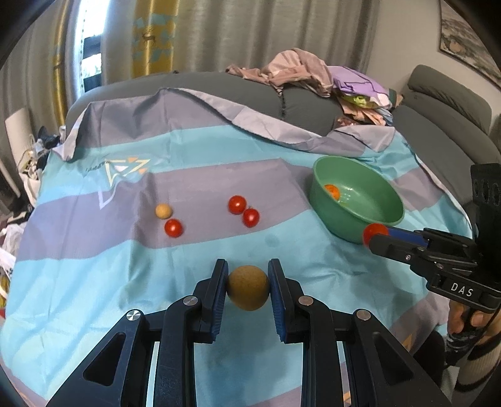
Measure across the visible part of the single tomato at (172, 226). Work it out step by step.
Real span ≈ 2.9 cm
Edges: (169, 219), (178, 237)
Apparent span = √((178 - 169)² + (237 - 219)²) = 20 px
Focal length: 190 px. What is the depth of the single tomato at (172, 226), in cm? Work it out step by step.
Distance = focal length · real span / apparent span = 190 · 2.9 / 20 = 27.6 cm
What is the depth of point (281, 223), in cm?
31.2
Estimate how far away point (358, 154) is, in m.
0.581
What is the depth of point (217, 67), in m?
0.787
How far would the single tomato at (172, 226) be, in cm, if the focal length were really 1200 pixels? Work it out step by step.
Distance = focal length · real span / apparent span = 1200 · 2.9 / 20 = 174.0 cm
